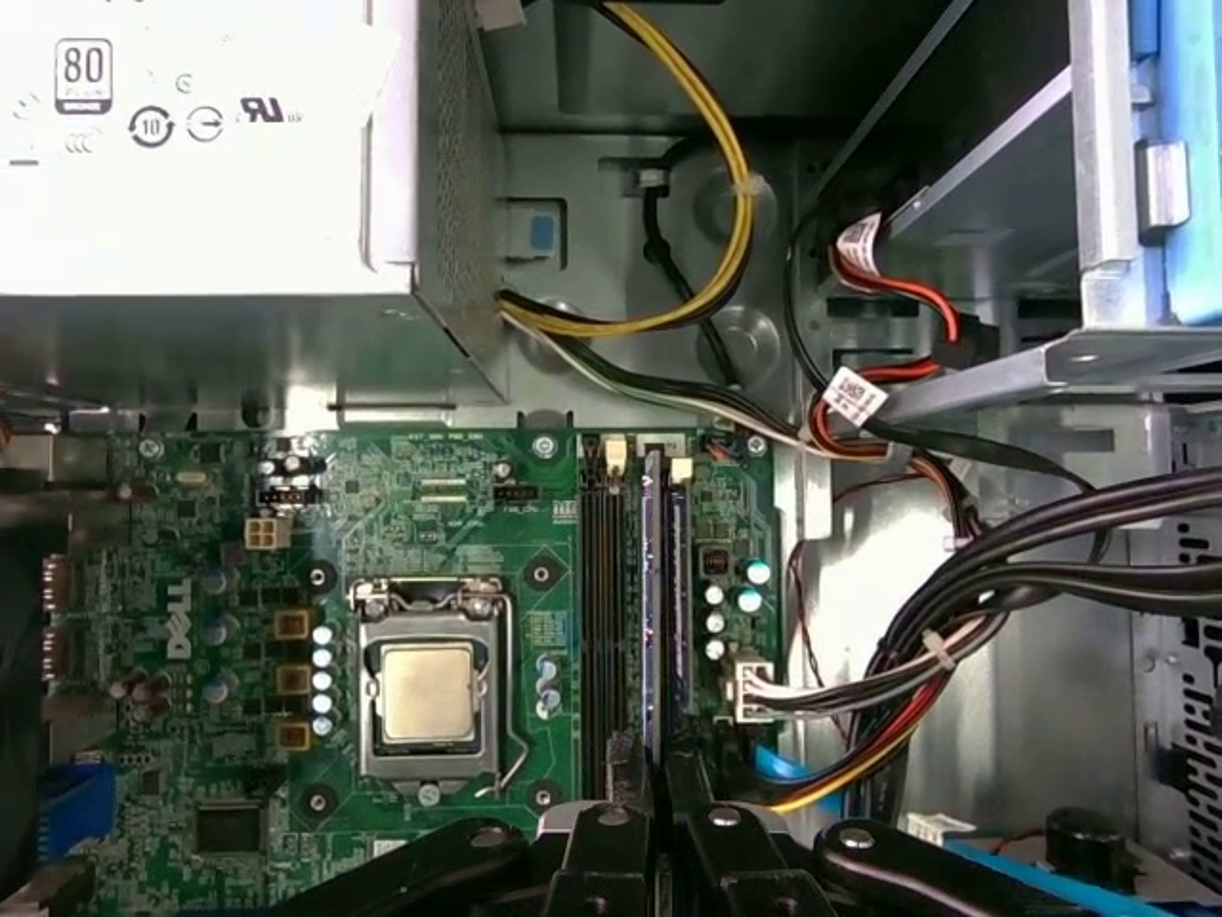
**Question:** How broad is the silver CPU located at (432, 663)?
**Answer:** 47 millimetres

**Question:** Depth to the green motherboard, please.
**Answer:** 246 millimetres

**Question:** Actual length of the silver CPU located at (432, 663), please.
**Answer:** 67 millimetres

